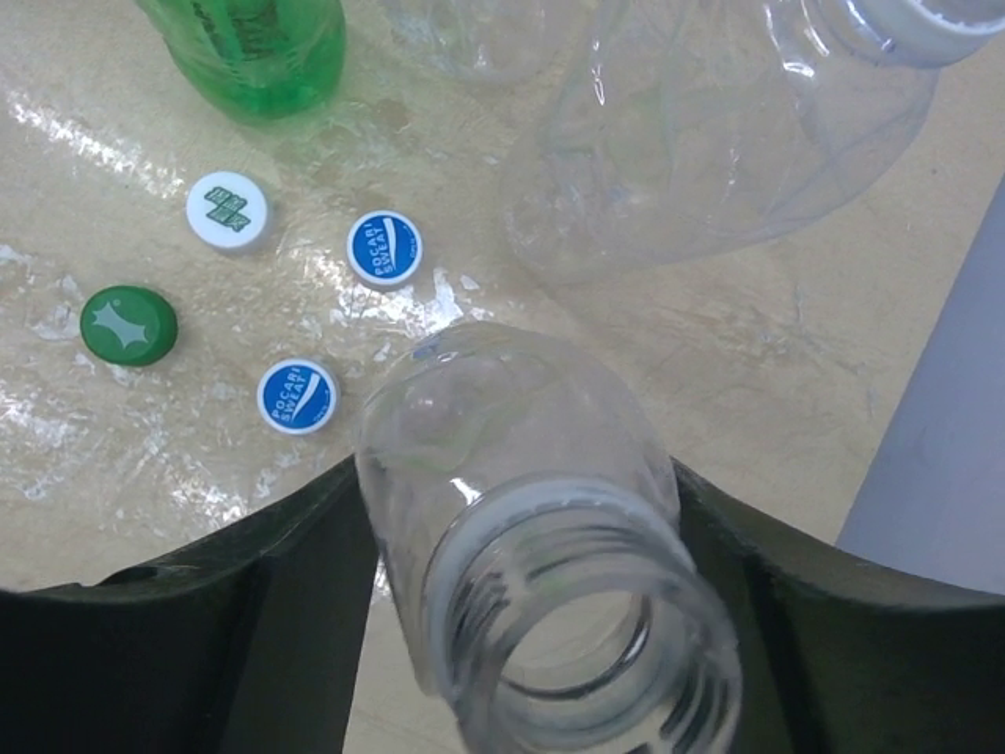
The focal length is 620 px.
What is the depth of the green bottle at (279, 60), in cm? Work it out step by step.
Real span ≈ 5.3 cm
Edges: (175, 60), (343, 60)
Span in the image = 343 - 175 = 168 px
Distance = focal length × real span / span in the image = 620 × 5.3 / 168 = 19.6 cm
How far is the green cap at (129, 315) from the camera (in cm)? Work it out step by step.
Real span ≈ 2.9 cm
Edges: (129, 286), (129, 365)
Span in the image = 365 - 286 = 79 px
Distance = focal length × real span / span in the image = 620 × 2.9 / 79 = 22.8 cm
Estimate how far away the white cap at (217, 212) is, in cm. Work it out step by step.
Real span ≈ 2.9 cm
Edges: (187, 212), (269, 212)
Span in the image = 269 - 187 = 82 px
Distance = focal length × real span / span in the image = 620 × 2.9 / 82 = 21.9 cm
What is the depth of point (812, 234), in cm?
29.5
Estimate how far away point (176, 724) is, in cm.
6.3
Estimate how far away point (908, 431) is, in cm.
32.1
